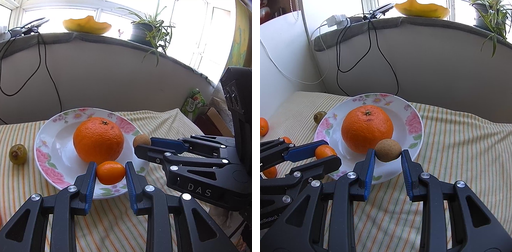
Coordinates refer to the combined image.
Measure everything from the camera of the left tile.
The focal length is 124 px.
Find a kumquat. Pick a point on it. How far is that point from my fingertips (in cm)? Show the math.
Where the fingertips would meet: at (110, 165), depth ≈ 13.1 cm
Kumquat: at (111, 173), depth ≈ 10.5 cm
Ahead = object depth - fingertip depth = 10.5 - 13.1 = -2.6 cm
Right of the fingertips ≈ 0.0 cm
Down from the fingertips ≈ 0.0 cm
Distance = √(ahead² + right² + down²) = √((-2.6)² + 0.0² + 0.0²) = 2.6 cm
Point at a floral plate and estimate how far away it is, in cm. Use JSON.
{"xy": [47, 158], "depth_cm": 15.1}
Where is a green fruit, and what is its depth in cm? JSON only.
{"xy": [18, 154], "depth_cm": 14.0}
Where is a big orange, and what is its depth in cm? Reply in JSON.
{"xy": [98, 139], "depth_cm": 15.1}
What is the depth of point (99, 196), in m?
0.122
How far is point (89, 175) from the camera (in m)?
0.095
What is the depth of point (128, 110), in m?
0.577
